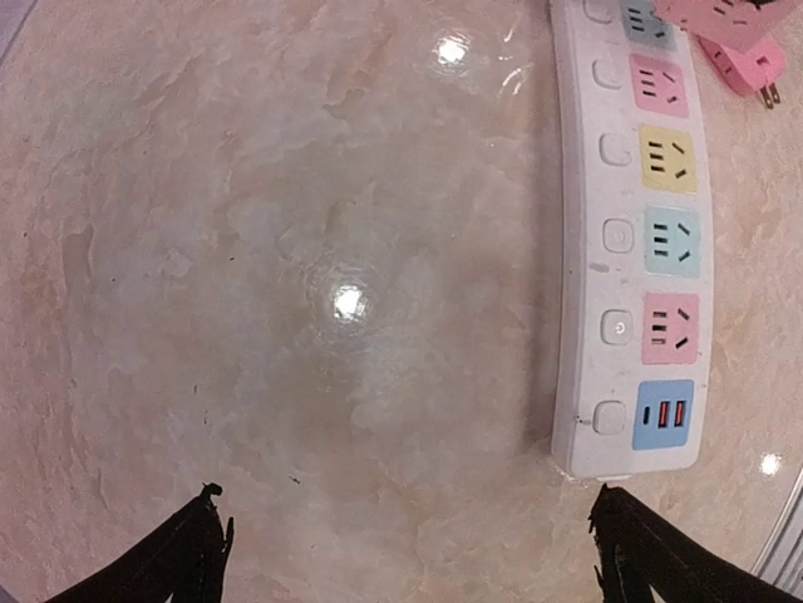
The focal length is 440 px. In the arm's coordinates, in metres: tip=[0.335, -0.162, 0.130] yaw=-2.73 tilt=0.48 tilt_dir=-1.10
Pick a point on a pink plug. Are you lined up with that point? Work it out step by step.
Pink plug: at (750, 72)
Going straight down, the gripper lands at: (413, 409)
Gap right in the picture ≈ 0.228 m
Gap up in the picture ≈ 0.200 m
Picture right, in the arm's axes = (cos(yaw), sin(yaw)) = (cos(-2.73), sin(-2.73)) = (-0.916, -0.400)
Picture up, in the arm's axes = (-sin(yaw), cos(yaw)) = (0.400, -0.916)
Move = gap right × picture right + gap up × picture up = 0.228 × (-0.916, -0.400) + 0.200 × (0.400, -0.916) = (-0.129, -0.274) m
Target = tip + move = (0.335, -0.162) + (-0.129, -0.274) = (0.206, -0.436) m
Distance to move = √((-0.129)² + (-0.274)²) = 0.303 m
Lined up (within 0.02 m)? 0.303 ≥ 0.02, so no
